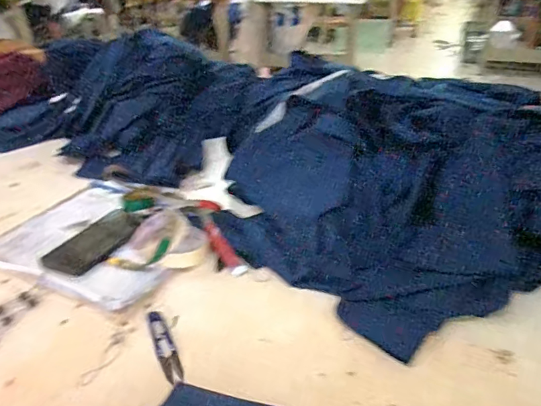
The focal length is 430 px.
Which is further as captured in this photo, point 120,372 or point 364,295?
point 364,295

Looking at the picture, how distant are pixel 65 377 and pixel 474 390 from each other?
433 millimetres

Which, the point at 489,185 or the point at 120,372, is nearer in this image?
the point at 120,372

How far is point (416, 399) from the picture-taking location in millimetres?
432

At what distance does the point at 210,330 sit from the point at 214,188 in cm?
33.6

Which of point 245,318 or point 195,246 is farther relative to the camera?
point 195,246

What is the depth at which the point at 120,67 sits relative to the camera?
1051 mm

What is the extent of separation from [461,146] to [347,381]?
1.219 ft

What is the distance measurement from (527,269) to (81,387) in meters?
0.541

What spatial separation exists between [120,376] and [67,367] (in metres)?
0.063

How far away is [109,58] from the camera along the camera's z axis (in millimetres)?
1065

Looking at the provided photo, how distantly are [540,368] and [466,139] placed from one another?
311 millimetres

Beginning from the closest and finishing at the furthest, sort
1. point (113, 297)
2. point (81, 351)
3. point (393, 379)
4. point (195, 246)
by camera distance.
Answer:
point (393, 379) < point (81, 351) < point (113, 297) < point (195, 246)

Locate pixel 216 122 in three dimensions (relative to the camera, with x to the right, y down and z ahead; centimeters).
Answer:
(-12.2, -18.1, 96.7)

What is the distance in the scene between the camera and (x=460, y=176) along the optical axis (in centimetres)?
60.1

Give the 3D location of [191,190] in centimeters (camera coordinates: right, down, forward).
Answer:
(-14.6, -2.3, 79.9)

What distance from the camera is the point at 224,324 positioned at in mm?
521

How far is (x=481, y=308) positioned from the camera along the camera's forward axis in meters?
0.519

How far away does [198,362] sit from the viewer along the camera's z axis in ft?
1.573

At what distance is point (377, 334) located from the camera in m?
0.493

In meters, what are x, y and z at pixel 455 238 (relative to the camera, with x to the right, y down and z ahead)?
(0.238, 0.046, 0.556)

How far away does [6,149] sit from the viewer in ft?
3.341

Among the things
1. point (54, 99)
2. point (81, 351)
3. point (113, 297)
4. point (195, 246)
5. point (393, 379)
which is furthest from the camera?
point (54, 99)
